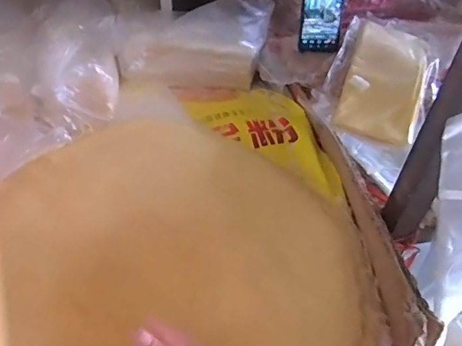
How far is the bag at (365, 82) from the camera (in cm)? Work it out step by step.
Endpoints: (391, 26), (359, 136)
Actual span ≈ 19.5 cm
Apparent span = √((391 - 359)² + (136 - 26)²) = 115 px
Focal length ≈ 430 px
Distance = focal length × actual span / apparent span = 430 × 19.5 / 115 = 72.9 cm
